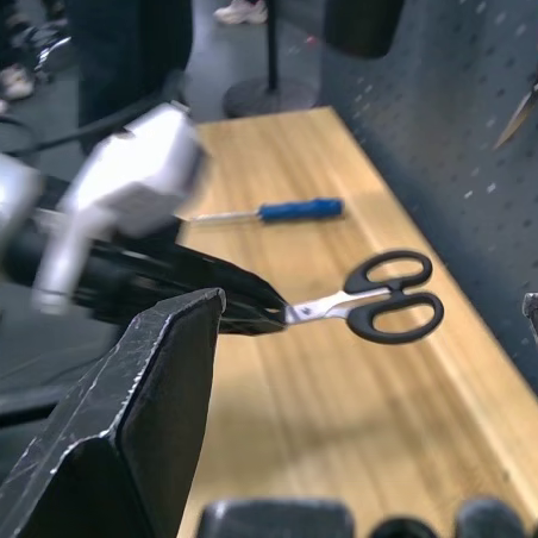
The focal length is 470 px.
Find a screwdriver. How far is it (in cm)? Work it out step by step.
Pixel: (314, 210)
Endpoints: (209, 222), (341, 205)
Span in the image = sqrt((341 - 209)^2 + (222 - 205)^2) = 133 px
True span: about 13.6 cm
Depth = focal length * true span / span in the image = 470 * 13.6 / 133 = 48.1 cm
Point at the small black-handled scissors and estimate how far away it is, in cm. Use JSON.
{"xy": [362, 288], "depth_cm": 29.8}
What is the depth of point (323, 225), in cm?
48.7
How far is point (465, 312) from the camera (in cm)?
42.0
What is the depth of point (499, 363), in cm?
38.3
